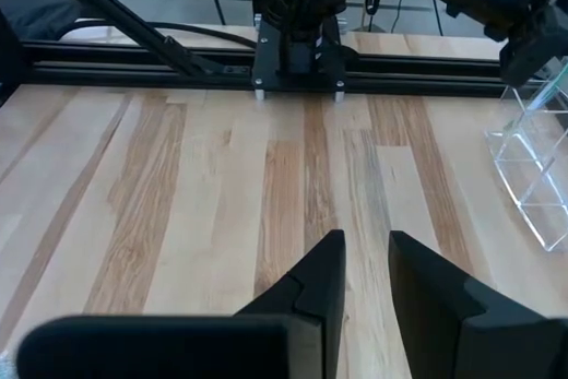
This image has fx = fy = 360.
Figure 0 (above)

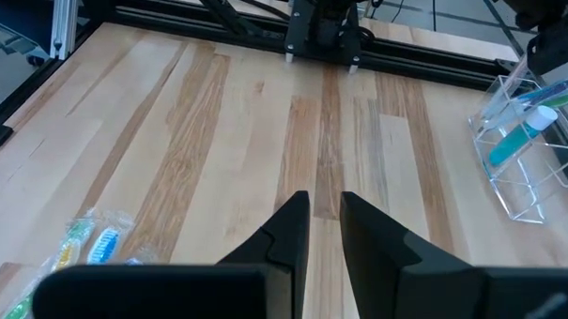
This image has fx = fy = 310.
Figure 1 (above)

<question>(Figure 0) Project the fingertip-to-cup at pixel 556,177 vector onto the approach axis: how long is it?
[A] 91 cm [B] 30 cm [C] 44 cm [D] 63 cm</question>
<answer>B</answer>
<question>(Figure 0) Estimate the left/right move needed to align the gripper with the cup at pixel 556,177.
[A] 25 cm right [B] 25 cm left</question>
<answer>A</answer>
